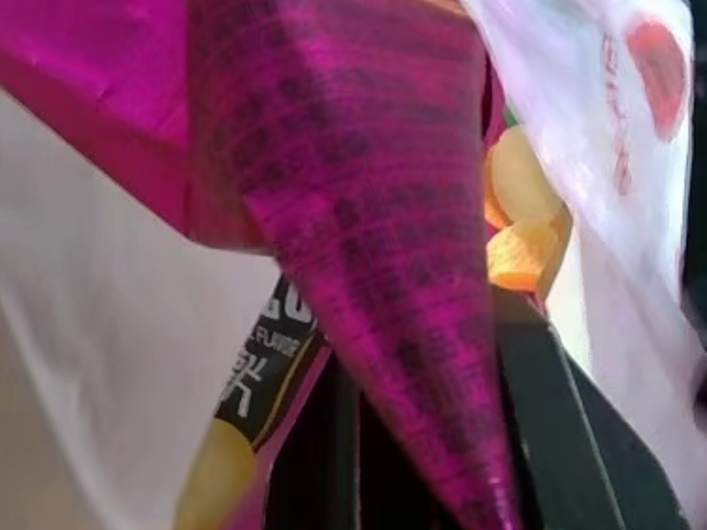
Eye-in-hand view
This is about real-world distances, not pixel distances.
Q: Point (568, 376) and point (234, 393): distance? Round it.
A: 6 centimeters
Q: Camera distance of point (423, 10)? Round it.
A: 8 centimeters
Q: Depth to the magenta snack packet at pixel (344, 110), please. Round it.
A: 6 centimeters
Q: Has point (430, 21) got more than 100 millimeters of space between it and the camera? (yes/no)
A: no
